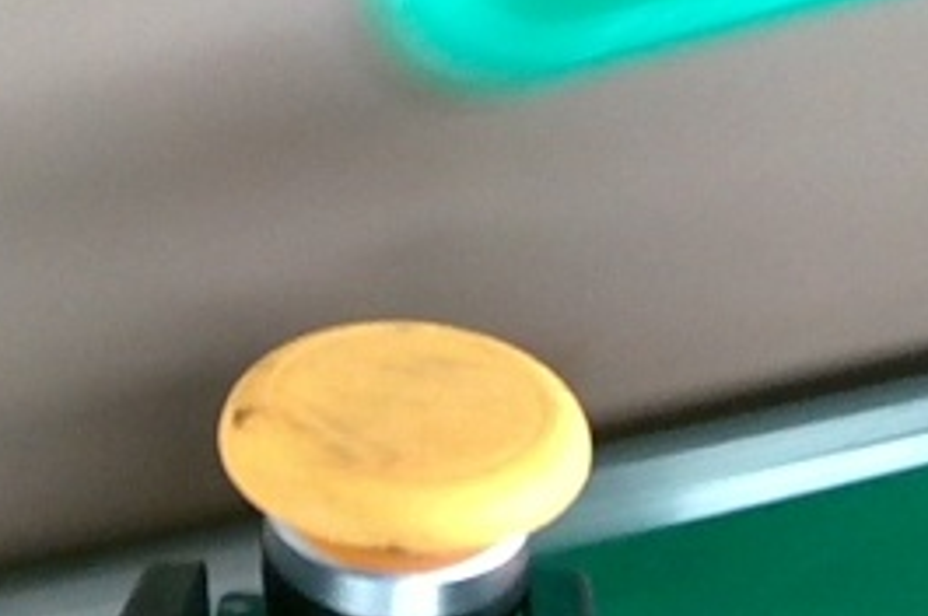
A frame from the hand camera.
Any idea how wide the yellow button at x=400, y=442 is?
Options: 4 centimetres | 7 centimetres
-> 4 centimetres
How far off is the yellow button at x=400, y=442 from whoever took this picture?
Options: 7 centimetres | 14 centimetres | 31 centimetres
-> 14 centimetres
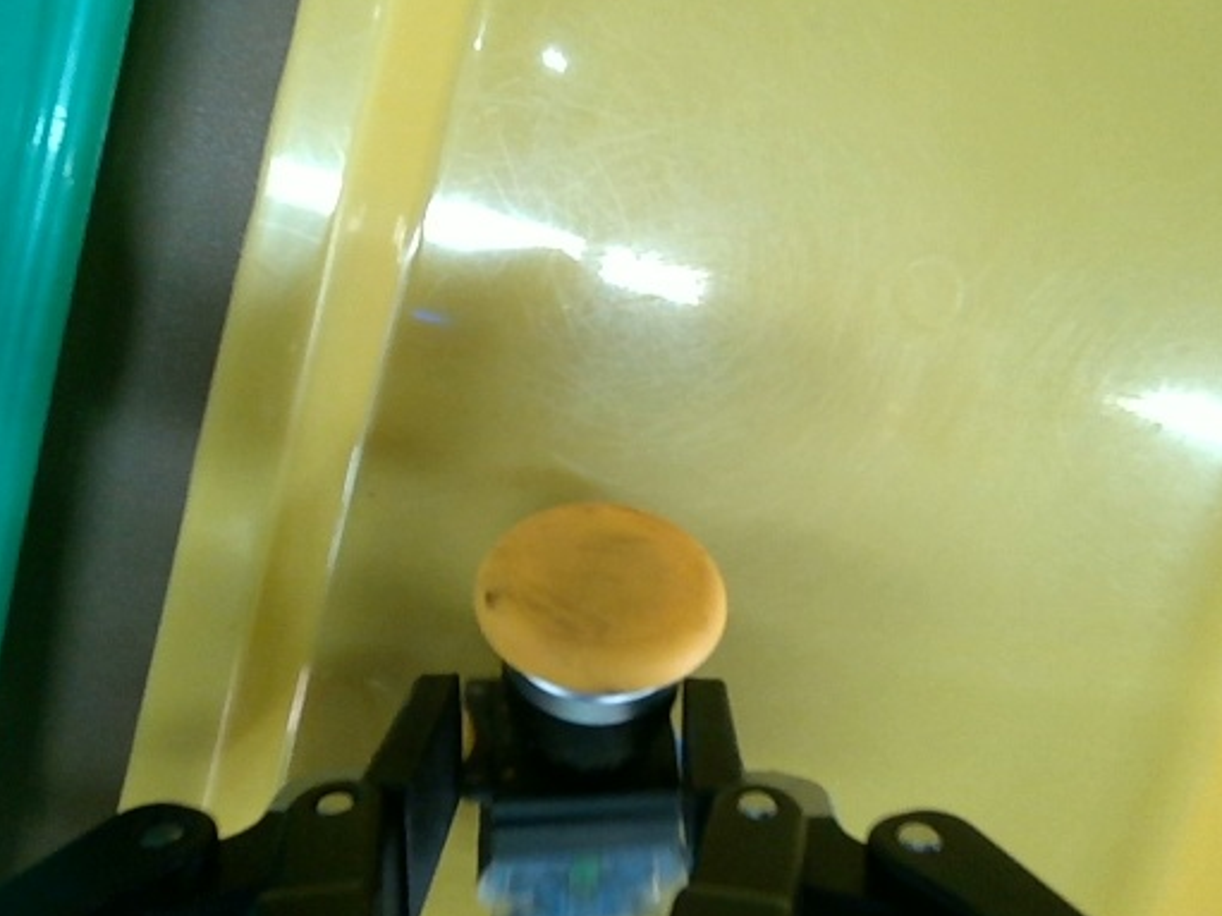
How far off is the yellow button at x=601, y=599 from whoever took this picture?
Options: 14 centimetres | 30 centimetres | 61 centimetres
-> 14 centimetres
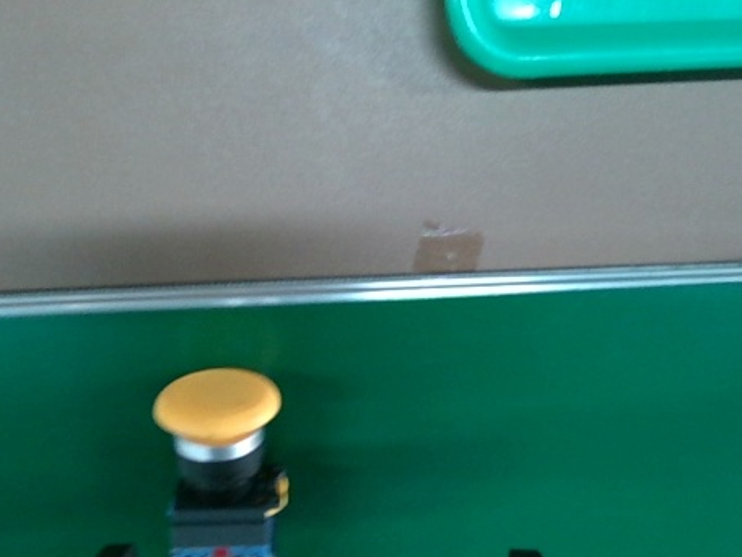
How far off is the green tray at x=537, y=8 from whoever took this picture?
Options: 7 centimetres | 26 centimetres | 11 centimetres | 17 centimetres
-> 26 centimetres
